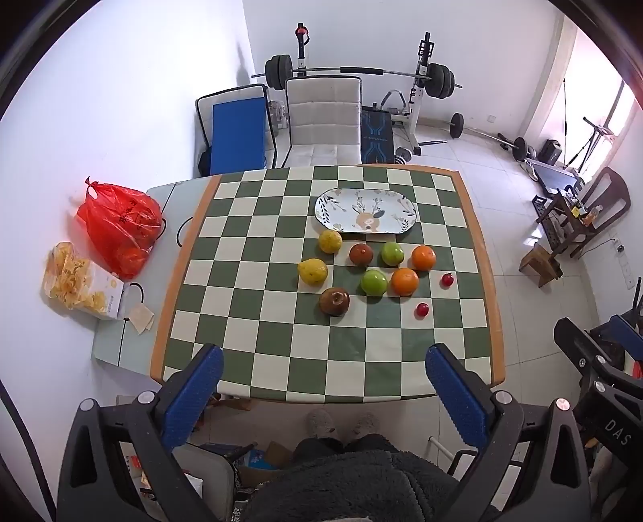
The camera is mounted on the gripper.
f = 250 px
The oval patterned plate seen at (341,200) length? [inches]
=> 11 inches
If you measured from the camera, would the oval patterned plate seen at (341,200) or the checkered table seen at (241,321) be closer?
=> The checkered table
